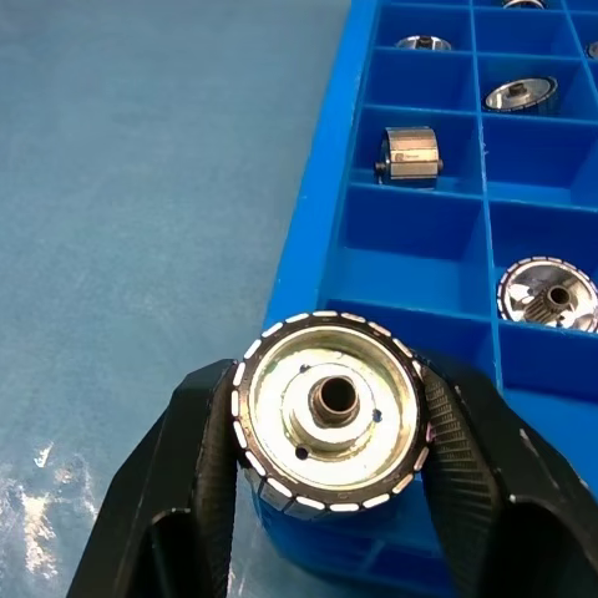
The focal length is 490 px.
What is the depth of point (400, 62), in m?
0.25
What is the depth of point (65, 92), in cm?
29.3
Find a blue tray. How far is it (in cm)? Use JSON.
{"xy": [414, 261], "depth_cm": 20.1}
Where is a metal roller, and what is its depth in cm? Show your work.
Location: (328, 405)
Edges: (315, 313), (343, 512)
Span in pixels = √((343 − 315)² + (512 − 313)²) = 201 px
True span ≈ 3.8 cm
Distance from the camera = focal length × true span / span in pixels = 490 × 3.8 / 201 = 9.3 cm
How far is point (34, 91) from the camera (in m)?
0.29
